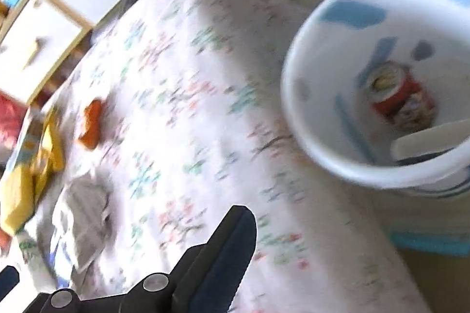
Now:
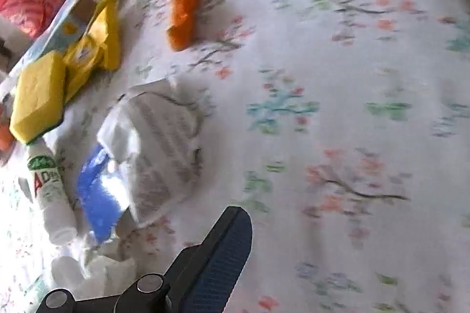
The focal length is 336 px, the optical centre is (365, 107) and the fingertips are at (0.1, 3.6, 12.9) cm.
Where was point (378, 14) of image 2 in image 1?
[189, 98]
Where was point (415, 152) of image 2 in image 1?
[208, 194]
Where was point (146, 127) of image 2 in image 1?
[76, 206]
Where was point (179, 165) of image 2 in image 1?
[97, 229]
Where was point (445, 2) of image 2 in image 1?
[229, 75]
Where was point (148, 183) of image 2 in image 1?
[81, 243]
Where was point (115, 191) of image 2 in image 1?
[66, 253]
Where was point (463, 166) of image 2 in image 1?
[234, 198]
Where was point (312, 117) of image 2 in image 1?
[158, 181]
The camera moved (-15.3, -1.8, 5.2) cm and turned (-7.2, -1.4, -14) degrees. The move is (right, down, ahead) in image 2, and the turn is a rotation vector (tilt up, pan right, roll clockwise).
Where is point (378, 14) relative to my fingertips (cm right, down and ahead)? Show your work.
Match in image 1: (189, 98)
Lens distortion: too large to triangulate
Depth: about 23.0 cm
Right of the camera = (x - centre x) * depth / focal length = (378 - 365) * 23.0 / 336 = 0.9 cm
Down from the camera = (y - centre y) * depth / focal length = (14 - 107) * 23.0 / 336 = -6.4 cm
Offset = (right, down, depth) - fingertips = (0.9, -6.4, 23.0) - (0.1, 3.6, 12.9) = (0.8, -10.0, 10.1) cm
If I closed now, would that point be between the fingertips? no
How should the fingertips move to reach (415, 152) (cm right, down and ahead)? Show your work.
Match in image 1: (208, 194)
Lens distortion: too large to triangulate
Depth: about 18.8 cm
Right of the camera = (x - centre x) * depth / focal length = (415 - 365) * 18.8 / 336 = 2.8 cm
Down from the camera = (y - centre y) * depth / focal length = (152 - 107) * 18.8 / 336 = 2.5 cm
Offset = (right, down, depth) - fingertips = (2.8, 2.5, 18.8) - (0.1, 3.6, 12.9) = (2.7, -1.1, 5.9) cm
If I closed now, would that point be between the fingertips? no
